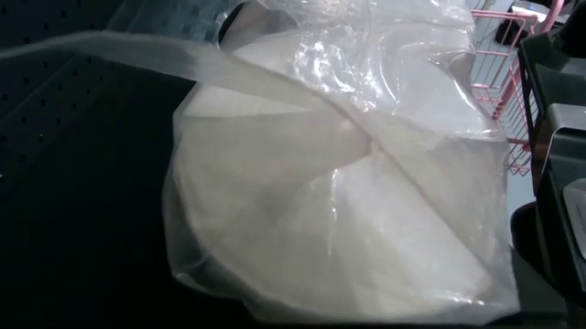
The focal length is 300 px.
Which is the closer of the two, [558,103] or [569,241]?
[569,241]

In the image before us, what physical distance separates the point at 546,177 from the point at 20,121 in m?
0.561

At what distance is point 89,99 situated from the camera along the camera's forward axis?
34.3 centimetres

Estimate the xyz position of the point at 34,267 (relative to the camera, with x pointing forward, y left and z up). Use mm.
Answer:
(246, 213, -83)

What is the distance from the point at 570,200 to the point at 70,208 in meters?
0.514

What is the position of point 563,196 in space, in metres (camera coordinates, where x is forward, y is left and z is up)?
(0.333, -0.299, -0.033)

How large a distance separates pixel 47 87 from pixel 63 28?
6.2cm

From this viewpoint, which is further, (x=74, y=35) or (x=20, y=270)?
(x=74, y=35)

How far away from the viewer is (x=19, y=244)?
255 mm

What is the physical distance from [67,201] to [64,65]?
0.464 ft

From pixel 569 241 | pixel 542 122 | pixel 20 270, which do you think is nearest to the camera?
pixel 20 270

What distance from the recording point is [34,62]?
281mm

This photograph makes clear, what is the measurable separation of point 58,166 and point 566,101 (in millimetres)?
623

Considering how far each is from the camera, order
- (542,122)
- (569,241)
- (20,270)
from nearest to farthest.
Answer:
(20,270) < (569,241) < (542,122)

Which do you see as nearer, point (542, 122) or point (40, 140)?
point (40, 140)

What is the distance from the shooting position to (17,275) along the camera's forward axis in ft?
0.791

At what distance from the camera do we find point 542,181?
0.362 metres

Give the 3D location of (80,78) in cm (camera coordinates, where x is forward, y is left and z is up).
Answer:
(32.8, 23.4, 9.7)

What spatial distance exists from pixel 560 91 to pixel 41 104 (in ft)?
2.106

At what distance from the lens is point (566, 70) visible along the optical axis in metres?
0.460

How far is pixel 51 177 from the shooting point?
29.3cm

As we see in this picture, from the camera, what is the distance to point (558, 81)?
44.2 centimetres

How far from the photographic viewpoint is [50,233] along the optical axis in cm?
26.5
